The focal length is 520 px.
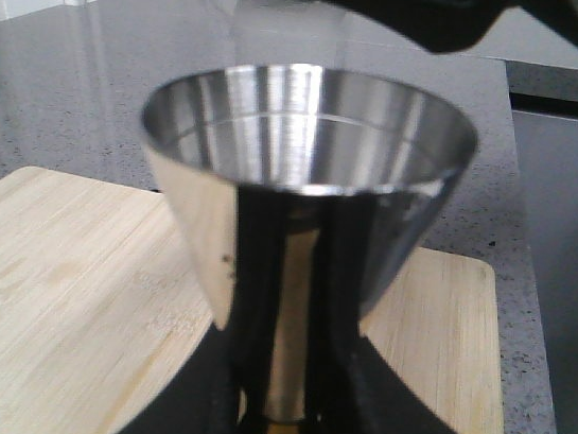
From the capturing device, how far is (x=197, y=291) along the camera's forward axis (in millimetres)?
235

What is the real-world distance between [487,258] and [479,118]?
0.221 m

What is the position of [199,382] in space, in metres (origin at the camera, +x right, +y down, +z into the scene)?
(-0.013, 0.024, 0.078)

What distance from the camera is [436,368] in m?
0.206

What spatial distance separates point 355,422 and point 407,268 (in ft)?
0.621

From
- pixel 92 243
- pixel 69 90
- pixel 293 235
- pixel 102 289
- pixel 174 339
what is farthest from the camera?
pixel 69 90

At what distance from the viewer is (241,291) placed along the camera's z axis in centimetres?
7.3

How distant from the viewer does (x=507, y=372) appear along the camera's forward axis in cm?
22.9

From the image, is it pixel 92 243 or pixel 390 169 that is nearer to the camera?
pixel 390 169

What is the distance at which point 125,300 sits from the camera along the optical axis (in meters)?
0.228

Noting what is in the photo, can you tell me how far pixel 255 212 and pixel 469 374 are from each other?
17.1 cm

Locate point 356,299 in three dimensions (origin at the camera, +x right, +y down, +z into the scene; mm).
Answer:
(10, 12, 75)

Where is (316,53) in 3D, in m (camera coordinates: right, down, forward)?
(0.033, -0.196, 0.623)

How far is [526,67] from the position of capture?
63.1cm

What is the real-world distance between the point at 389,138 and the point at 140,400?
5.23 inches

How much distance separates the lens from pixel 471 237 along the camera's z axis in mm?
313

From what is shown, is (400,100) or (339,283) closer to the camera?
(339,283)

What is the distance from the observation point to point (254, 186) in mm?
61

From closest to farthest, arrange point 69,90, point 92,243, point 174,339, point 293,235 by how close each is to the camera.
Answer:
point 293,235
point 174,339
point 92,243
point 69,90

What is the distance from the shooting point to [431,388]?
0.198 meters

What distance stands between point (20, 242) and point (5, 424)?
10.6 centimetres

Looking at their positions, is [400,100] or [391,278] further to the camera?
[400,100]
